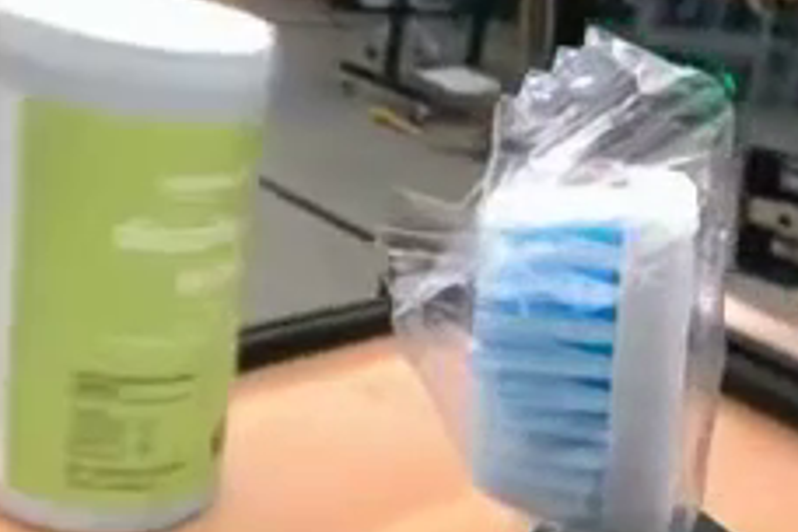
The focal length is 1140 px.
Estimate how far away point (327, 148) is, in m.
4.149
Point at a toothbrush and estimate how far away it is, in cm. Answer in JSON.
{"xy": [582, 316], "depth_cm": 9.4}
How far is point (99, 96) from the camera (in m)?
0.398
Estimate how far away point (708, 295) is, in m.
0.096
